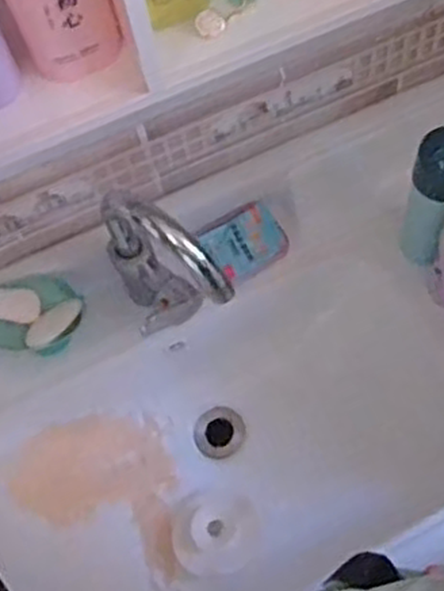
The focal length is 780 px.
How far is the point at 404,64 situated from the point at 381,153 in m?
0.105

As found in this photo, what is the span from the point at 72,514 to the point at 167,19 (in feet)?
1.913

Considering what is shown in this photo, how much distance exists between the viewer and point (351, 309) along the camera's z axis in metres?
0.862

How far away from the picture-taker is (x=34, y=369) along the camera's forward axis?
3.033 ft

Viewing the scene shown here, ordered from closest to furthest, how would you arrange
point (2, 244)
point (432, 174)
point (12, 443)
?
point (432, 174)
point (2, 244)
point (12, 443)

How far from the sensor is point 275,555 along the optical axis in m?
0.834

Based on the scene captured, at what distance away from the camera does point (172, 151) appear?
0.804m

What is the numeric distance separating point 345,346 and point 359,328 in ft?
0.081

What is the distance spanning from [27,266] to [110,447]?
9.20 inches

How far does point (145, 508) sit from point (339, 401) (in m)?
0.260

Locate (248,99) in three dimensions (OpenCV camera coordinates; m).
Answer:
(0.027, -0.200, 0.786)

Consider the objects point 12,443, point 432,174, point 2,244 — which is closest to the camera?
point 432,174

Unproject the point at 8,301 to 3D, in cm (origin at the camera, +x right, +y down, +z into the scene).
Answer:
(-21.6, 0.5, 81.5)

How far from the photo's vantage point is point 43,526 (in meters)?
0.895

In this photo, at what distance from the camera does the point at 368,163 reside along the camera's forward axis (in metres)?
0.889

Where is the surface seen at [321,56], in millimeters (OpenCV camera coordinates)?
(100, -241, 768)

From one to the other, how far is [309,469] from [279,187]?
31.4cm

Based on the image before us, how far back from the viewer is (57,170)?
2.473 ft

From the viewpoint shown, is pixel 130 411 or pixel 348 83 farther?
pixel 130 411

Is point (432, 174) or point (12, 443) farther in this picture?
point (12, 443)

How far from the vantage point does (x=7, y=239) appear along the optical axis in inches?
31.86

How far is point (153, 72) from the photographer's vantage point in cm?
52.8
